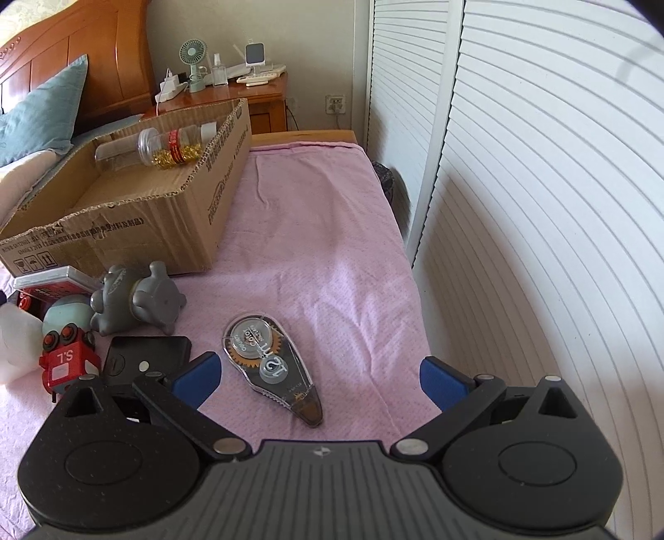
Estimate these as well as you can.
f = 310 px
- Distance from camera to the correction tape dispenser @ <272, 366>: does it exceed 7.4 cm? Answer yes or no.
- yes
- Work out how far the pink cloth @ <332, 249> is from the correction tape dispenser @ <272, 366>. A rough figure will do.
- 11 cm
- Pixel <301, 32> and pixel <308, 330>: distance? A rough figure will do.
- 124 cm
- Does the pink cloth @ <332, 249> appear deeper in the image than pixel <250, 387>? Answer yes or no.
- yes
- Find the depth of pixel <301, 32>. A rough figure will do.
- 91 cm
